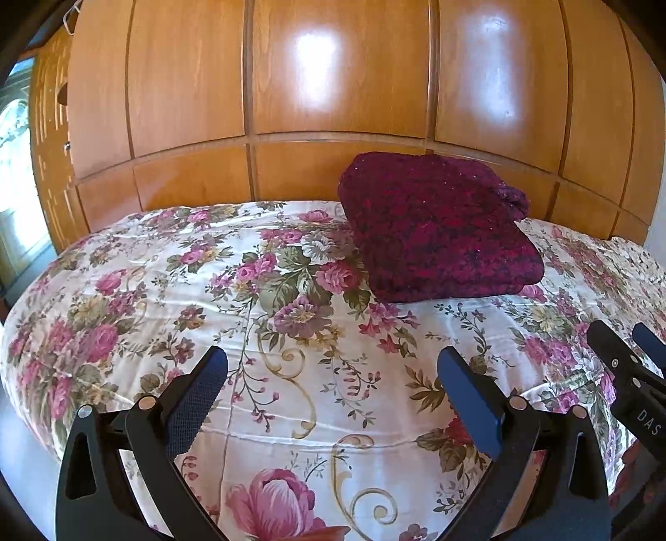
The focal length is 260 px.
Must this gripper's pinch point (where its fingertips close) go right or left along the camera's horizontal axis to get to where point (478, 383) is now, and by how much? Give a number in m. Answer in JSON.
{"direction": "right", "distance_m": 0.052}

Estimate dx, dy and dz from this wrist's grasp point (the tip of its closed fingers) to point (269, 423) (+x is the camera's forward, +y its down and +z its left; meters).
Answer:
(0.026, 0.066, 0.044)

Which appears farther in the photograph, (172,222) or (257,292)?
(172,222)

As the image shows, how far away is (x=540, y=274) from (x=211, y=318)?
34.5 cm

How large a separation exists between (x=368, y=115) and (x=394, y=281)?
0.397 m

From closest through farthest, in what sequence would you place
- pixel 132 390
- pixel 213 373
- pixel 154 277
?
pixel 213 373 < pixel 132 390 < pixel 154 277

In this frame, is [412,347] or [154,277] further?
[154,277]

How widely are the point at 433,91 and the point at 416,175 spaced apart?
0.276 meters

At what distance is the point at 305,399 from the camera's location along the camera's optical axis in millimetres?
175

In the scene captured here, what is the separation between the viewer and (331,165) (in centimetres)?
51.3

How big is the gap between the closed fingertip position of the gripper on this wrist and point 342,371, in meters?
0.077

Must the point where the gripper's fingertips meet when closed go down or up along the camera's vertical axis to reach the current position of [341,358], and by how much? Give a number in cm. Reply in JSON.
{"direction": "down", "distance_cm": 3.1}

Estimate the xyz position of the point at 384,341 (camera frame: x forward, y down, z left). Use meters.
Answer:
(0.222, 0.055, -0.047)

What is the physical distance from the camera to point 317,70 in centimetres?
38.7

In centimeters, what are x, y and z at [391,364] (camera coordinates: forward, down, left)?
(19.9, 7.0, -4.9)

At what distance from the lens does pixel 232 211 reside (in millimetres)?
490

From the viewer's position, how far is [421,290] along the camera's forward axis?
0.759 ft

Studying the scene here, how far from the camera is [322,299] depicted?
0.272m

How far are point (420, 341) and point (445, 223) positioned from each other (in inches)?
4.65

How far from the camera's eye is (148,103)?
1.346 feet

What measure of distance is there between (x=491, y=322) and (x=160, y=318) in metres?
0.354

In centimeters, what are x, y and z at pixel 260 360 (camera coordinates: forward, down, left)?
(20.4, 6.8, 6.0)

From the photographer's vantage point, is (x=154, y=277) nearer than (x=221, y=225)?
Yes

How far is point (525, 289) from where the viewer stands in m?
0.270

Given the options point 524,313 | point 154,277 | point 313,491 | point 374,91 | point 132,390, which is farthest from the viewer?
point 374,91

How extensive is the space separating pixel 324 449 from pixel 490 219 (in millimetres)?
267

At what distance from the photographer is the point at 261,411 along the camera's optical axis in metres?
0.164
